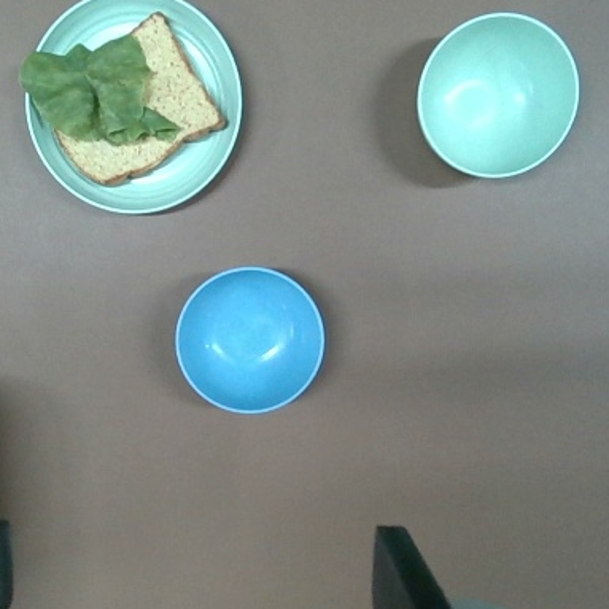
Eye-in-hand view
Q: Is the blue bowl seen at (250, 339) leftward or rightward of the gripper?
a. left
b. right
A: b
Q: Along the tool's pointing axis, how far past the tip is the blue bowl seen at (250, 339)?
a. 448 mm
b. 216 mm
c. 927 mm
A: a
